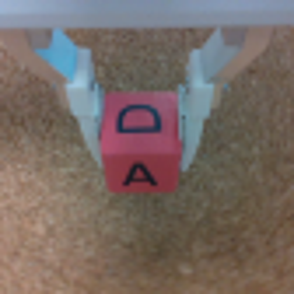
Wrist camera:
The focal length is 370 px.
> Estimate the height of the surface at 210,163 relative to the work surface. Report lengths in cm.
0.0
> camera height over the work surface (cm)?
20.6
